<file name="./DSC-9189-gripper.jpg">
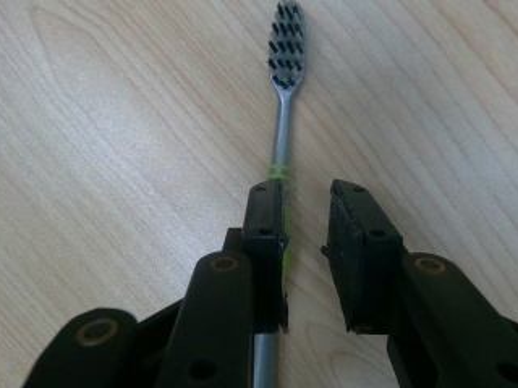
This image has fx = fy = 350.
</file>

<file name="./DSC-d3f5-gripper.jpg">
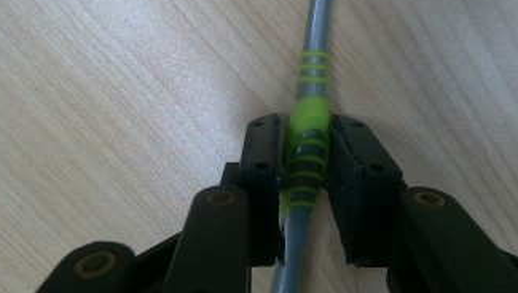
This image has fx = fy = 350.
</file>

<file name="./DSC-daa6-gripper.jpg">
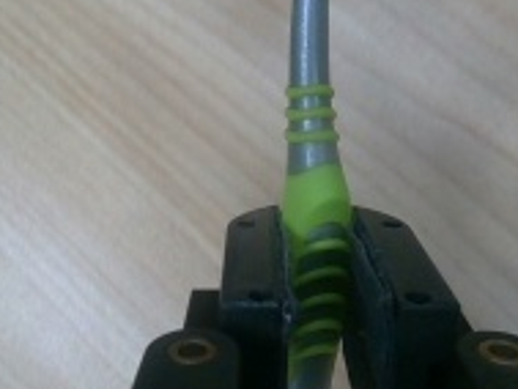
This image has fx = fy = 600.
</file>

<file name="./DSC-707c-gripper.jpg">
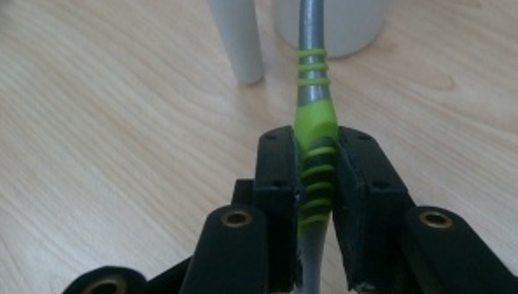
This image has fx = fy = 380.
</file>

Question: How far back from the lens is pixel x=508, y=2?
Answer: About 239 millimeters

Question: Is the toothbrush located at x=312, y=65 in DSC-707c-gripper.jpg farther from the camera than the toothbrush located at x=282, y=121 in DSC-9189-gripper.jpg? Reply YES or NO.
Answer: NO

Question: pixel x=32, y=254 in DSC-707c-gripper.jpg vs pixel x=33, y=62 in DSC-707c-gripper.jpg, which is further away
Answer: Pixel x=33, y=62 in DSC-707c-gripper.jpg

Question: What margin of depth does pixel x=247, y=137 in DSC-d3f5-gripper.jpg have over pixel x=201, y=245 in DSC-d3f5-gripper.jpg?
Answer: About 24 millimeters

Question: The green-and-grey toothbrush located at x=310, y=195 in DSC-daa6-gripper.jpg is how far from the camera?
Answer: About 97 millimeters

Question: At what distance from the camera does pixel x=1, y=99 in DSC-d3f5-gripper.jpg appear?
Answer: About 114 millimeters

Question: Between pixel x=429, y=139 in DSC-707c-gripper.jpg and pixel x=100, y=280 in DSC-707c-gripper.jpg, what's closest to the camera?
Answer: Pixel x=100, y=280 in DSC-707c-gripper.jpg

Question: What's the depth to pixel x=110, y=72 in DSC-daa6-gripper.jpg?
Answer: About 183 millimeters

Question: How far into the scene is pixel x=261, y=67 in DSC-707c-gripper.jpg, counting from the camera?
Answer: About 220 millimeters

